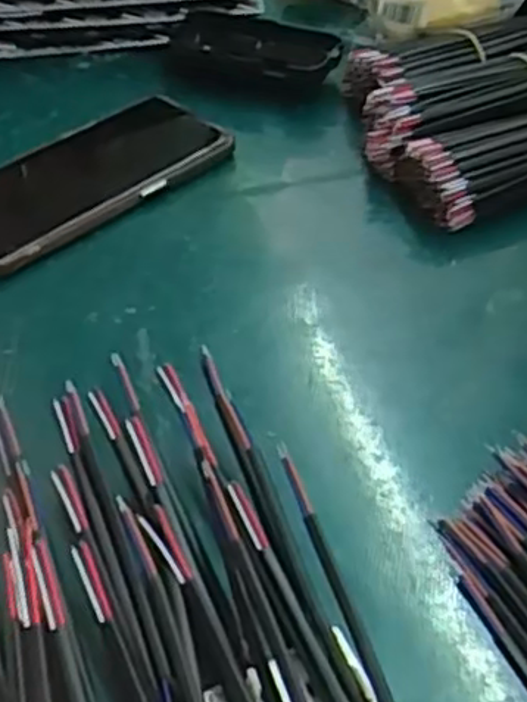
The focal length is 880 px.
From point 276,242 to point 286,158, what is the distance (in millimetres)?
78

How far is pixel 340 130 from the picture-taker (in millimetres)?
526

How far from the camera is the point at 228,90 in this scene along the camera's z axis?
0.559 metres

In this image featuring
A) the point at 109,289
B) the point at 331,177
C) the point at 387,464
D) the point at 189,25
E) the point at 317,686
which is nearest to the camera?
the point at 317,686

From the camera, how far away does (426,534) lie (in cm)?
33.5

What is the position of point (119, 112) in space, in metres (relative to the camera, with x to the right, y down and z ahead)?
(-0.087, -0.144, 0.527)

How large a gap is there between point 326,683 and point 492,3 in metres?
0.422

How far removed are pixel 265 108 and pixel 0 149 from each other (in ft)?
0.531

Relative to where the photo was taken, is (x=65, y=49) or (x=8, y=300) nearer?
(x=8, y=300)

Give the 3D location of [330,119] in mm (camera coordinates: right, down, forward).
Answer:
(41, -142, 531)

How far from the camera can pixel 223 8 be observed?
59.3 cm

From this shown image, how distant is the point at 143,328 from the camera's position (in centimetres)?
41.2

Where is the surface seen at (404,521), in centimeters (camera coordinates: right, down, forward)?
(5.4, 6.5, 34.1)

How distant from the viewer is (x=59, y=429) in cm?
37.2

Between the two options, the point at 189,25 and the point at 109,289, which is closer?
the point at 109,289

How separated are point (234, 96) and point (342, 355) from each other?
23.0 centimetres

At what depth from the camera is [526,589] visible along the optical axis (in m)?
0.316

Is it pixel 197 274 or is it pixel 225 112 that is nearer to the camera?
pixel 197 274

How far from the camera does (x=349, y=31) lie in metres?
0.589

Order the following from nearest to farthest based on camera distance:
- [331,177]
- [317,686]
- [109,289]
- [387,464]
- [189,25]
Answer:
[317,686] < [387,464] < [109,289] < [331,177] < [189,25]

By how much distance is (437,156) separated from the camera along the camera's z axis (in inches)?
17.49

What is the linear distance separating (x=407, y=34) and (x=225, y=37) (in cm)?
11.9

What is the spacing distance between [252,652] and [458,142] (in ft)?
0.933
